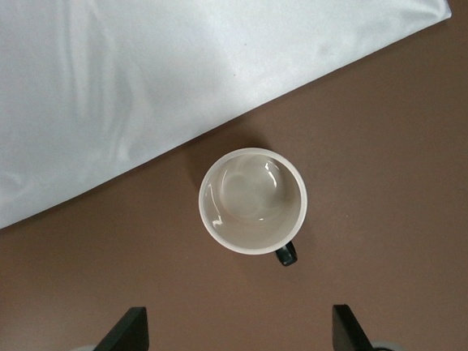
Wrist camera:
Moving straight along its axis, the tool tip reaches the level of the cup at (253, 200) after 8 inches.
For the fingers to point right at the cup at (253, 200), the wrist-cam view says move up.
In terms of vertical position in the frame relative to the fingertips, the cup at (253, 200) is further up.
